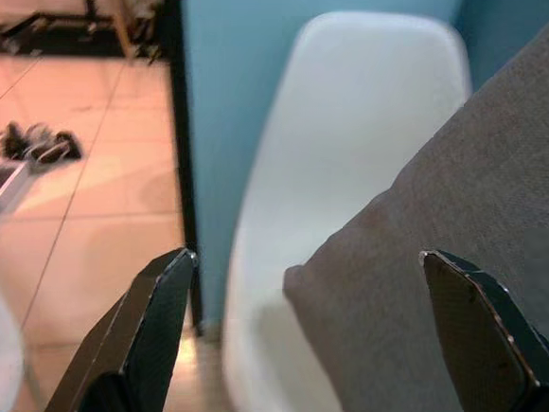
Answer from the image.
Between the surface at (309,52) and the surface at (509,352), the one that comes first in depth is the surface at (509,352).
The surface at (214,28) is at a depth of 54.4 centimetres.
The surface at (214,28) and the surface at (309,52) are 13.6 centimetres apart.
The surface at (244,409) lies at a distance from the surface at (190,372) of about 50.9 centimetres.
